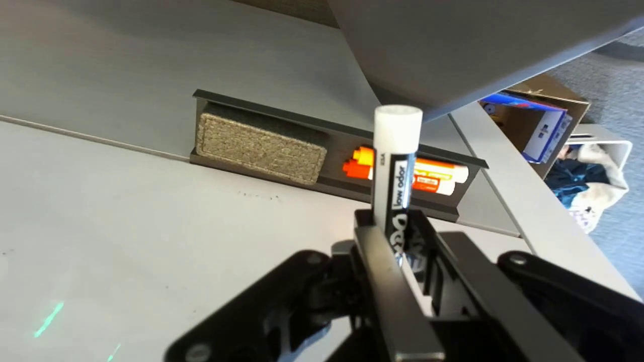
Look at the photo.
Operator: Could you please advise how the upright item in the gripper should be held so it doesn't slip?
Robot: Firmly, around its middle
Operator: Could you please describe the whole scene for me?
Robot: A black gripper is holding a marker upright above a smooth, pale surface. Behind it, a dark tray holds a grey-brown rectangular block and some orange and red markers. At the right, a cardboard box and a white container with fabric in it sit beyond the edge of the surface, over a grey floor.
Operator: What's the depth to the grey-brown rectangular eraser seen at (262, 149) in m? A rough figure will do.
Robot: 0.37 metres
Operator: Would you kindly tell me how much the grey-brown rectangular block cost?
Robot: I'm sorry, but the photo doesn't show what it cost.
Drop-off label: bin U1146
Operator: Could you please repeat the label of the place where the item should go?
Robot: Bin U1146
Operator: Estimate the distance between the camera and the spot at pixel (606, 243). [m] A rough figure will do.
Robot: 1.62 metres
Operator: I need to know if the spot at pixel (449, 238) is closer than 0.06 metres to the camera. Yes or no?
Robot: no
